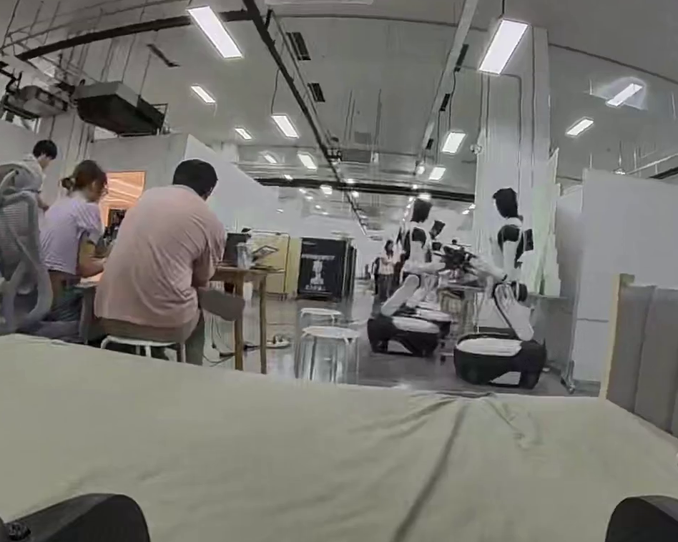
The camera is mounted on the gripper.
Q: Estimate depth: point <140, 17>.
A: Depth: 5.515 metres.
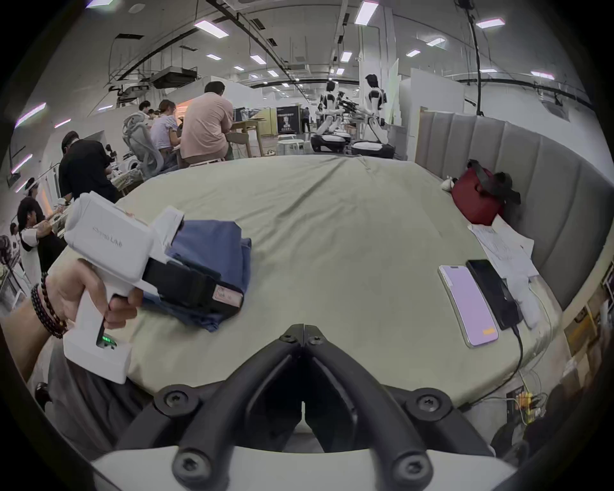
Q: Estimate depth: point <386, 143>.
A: Depth: 2.500 metres.
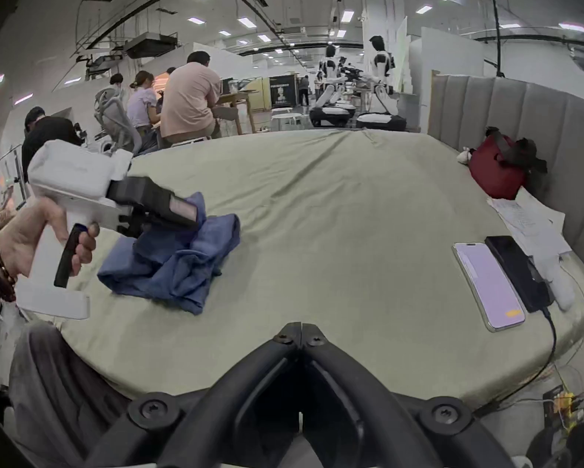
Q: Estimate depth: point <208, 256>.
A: Depth: 0.253 metres.
